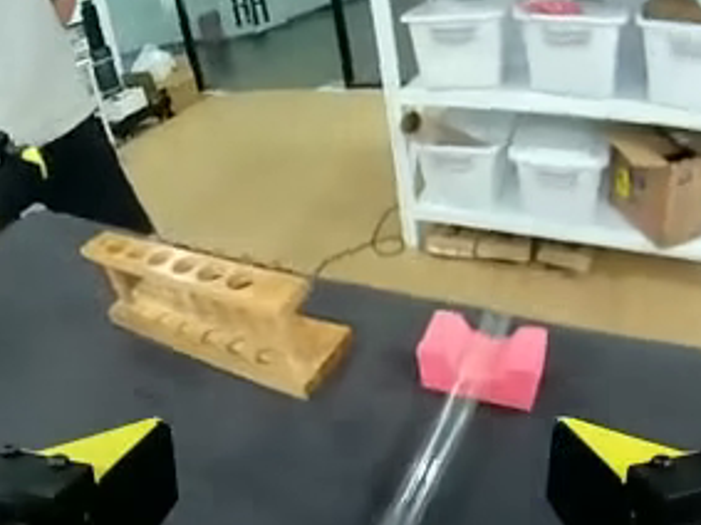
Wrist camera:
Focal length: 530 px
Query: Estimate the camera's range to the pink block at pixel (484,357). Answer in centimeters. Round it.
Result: 34 centimeters
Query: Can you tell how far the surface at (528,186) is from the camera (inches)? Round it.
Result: 60 inches
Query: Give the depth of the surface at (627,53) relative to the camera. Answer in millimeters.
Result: 1297 millimeters
